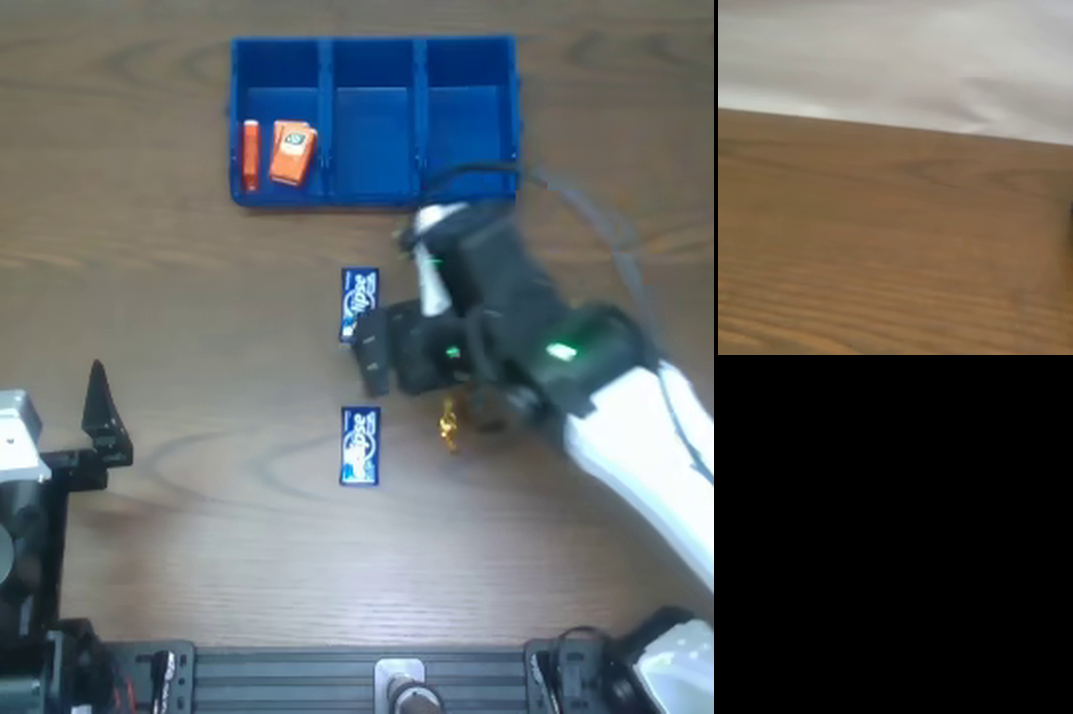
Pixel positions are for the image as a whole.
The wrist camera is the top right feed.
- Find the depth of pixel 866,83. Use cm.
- 59.5 cm
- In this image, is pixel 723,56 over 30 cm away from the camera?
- yes
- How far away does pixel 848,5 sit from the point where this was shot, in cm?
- 56.1 cm
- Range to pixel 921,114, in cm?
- 60.5 cm
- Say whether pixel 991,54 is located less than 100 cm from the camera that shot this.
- yes
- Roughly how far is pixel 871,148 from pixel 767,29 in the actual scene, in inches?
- 6.6 in
